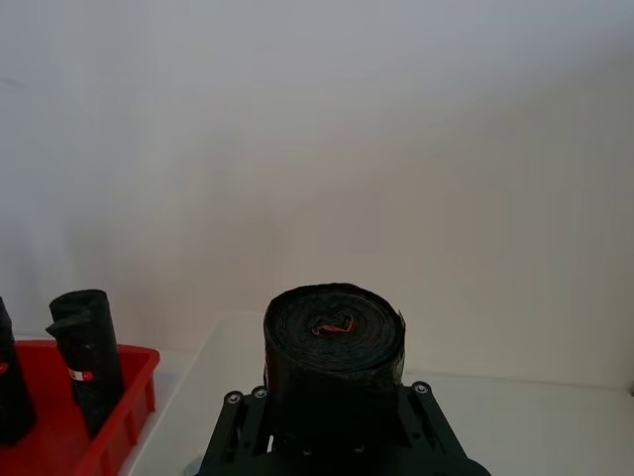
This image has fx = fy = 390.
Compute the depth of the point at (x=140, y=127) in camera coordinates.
437 millimetres

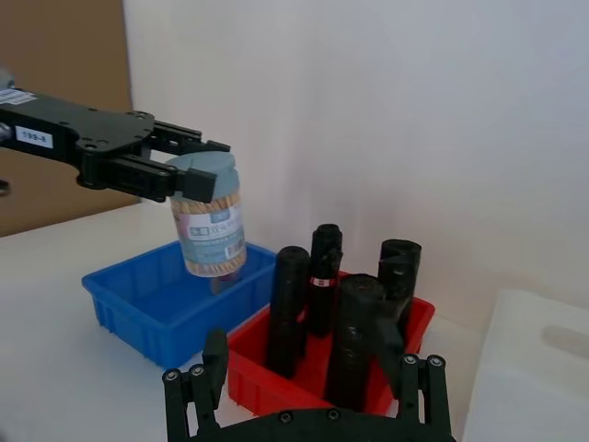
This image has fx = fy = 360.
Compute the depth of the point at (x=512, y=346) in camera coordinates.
458 millimetres

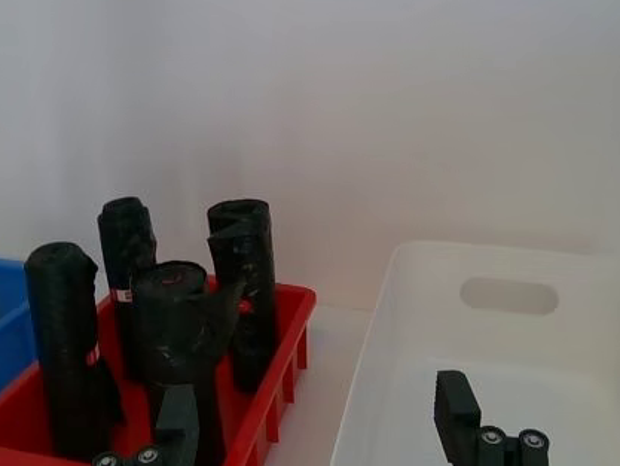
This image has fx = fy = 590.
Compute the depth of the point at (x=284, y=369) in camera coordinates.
425 millimetres

